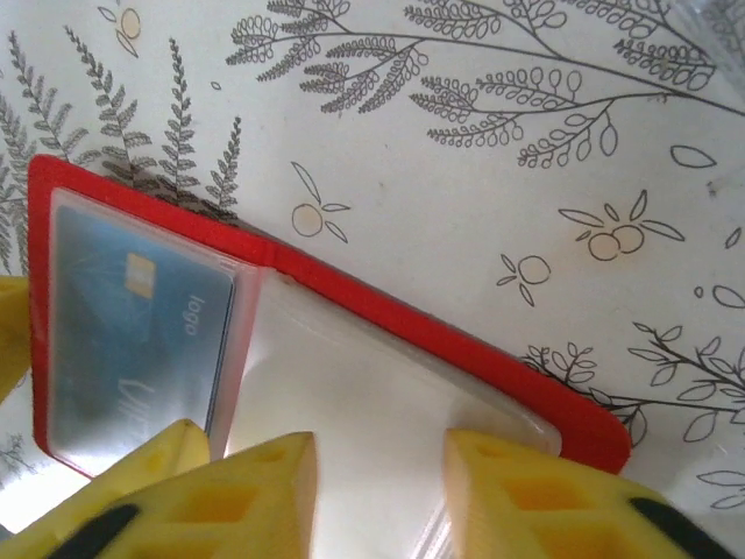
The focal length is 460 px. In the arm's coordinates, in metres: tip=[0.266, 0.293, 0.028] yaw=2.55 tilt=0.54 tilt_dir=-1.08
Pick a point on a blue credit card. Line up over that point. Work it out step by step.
Blue credit card: pixel (141, 315)
Going straight down, the gripper lands at: (400, 432)
Offset right in the picture: about -0.073 m
Offset up in the picture: about 0.021 m
Picture right, in the arm's axes = (cos(yaw), sin(yaw)) = (cos(2.55), sin(2.55)) = (-0.830, 0.558)
Picture up, in the arm's axes = (-sin(yaw), cos(yaw)) = (-0.558, -0.830)
Move = offset right * picture right + offset up * picture up = -0.073 * (-0.830, 0.558) + 0.021 * (-0.558, -0.830) = (0.049, -0.058) m
New position = tip + move = (0.266, 0.293) + (0.049, -0.058) = (0.315, 0.235) m
Length of the move = sqrt(0.049^2 + (-0.058)^2) = 0.076 m
Lined up to begin with (within 0.02 m)? 0.076 >= 0.02, so no
